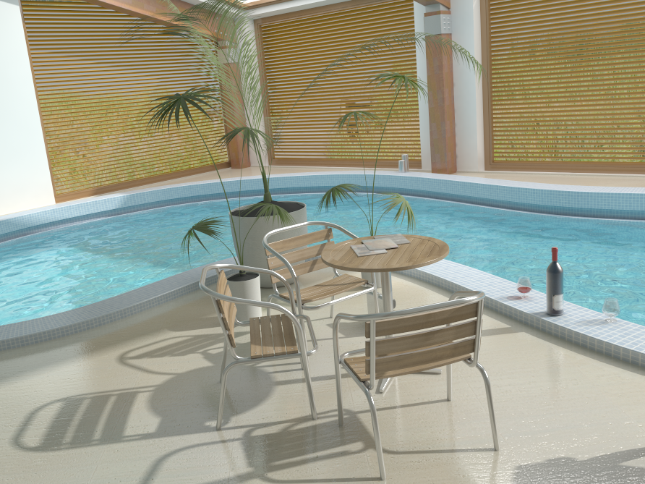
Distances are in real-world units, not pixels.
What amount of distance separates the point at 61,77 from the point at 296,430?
1002 cm

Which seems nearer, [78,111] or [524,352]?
[524,352]

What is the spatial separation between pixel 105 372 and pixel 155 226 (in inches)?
233

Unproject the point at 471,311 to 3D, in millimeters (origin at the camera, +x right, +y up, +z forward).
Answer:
(638, -298, 2775)

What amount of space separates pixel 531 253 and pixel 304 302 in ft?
11.7

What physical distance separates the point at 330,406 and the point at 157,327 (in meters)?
1.86

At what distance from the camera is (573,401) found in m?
3.22

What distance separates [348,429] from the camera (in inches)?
123

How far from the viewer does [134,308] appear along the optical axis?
16.5ft

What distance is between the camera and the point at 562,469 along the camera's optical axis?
2700 millimetres

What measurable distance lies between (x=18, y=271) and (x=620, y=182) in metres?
7.75

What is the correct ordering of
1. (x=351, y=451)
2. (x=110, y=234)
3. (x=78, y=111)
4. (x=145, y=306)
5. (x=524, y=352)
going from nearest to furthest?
1. (x=351, y=451)
2. (x=524, y=352)
3. (x=145, y=306)
4. (x=110, y=234)
5. (x=78, y=111)

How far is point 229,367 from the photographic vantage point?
3.16 meters

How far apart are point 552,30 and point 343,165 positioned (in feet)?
14.7

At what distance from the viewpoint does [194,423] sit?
3.31 meters

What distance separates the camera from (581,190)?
786cm

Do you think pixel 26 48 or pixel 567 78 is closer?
pixel 567 78

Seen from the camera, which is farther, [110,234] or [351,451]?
[110,234]

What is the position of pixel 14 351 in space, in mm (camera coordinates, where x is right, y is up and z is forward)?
(-2176, -772, 4501)

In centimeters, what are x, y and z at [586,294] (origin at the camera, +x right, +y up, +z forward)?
(219, -43, 538)

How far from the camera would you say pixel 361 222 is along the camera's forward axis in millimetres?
8738

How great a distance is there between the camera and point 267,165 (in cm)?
1376

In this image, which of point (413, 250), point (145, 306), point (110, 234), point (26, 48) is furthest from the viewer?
point (26, 48)
